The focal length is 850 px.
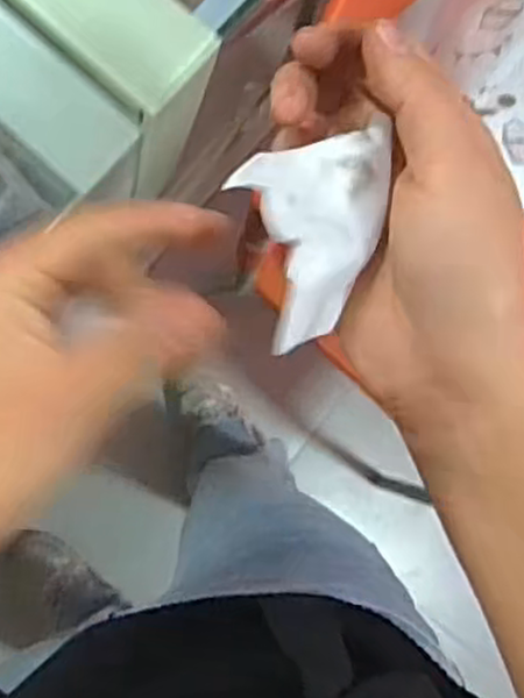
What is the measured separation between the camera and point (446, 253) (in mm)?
238

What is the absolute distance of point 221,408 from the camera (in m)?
1.210

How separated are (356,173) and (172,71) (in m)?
0.178

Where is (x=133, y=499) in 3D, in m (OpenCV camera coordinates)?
(-0.203, 0.233, 1.337)

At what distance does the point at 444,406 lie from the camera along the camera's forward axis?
10.20 inches

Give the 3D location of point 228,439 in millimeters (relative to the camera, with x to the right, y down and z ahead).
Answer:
(-49, 123, 1196)

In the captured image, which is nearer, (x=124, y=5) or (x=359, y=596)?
(x=124, y=5)

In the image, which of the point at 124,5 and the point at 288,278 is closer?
the point at 288,278

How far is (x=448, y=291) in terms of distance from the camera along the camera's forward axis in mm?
240

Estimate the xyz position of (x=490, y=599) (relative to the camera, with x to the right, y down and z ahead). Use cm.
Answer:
(7.2, 7.9, 29.1)

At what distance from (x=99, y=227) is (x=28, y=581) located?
3.390 ft

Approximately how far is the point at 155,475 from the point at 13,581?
0.901 ft

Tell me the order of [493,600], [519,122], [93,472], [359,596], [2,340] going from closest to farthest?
[2,340], [493,600], [359,596], [519,122], [93,472]

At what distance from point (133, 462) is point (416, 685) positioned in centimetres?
101.0

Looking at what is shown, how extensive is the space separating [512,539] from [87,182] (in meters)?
0.242

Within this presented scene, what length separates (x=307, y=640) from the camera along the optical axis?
0.402 metres

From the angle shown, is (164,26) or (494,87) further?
(494,87)

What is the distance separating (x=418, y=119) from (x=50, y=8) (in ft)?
0.768

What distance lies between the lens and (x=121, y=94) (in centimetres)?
39.9

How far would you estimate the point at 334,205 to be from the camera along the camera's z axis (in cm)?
25.8

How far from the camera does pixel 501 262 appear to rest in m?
0.246

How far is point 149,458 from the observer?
4.431 ft

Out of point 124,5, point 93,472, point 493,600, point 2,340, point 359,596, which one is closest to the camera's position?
point 2,340
